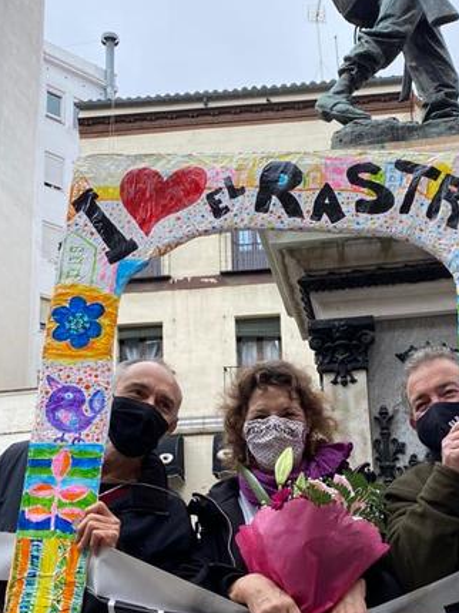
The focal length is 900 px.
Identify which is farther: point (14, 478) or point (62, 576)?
point (14, 478)

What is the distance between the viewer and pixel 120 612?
2173mm

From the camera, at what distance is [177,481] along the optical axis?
62.9ft

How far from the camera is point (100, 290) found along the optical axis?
251 centimetres

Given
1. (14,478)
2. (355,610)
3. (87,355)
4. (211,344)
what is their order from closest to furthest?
(355,610) < (87,355) < (14,478) < (211,344)

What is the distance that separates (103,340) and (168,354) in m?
18.3

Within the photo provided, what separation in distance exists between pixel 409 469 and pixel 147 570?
3.00 ft

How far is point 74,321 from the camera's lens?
247 cm

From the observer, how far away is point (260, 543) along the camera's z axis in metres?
2.04

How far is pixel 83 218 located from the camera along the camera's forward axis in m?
2.56

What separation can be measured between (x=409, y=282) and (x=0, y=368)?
80.9ft

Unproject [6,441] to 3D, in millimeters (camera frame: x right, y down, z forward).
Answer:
(-5086, 3089, 20869)

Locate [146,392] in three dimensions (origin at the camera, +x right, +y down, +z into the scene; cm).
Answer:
(-26, 27, 283)

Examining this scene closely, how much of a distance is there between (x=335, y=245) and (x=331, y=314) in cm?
36

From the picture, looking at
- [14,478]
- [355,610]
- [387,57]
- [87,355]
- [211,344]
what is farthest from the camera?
[211,344]

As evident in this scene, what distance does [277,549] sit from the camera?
2000 millimetres

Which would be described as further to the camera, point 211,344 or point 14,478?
point 211,344

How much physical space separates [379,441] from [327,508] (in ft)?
7.54

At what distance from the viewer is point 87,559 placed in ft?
7.27

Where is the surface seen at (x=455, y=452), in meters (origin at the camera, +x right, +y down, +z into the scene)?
(0.54, 0.35, 2.12)

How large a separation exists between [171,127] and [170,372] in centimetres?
1992

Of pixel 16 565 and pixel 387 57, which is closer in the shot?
pixel 16 565

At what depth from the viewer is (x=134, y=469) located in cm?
277
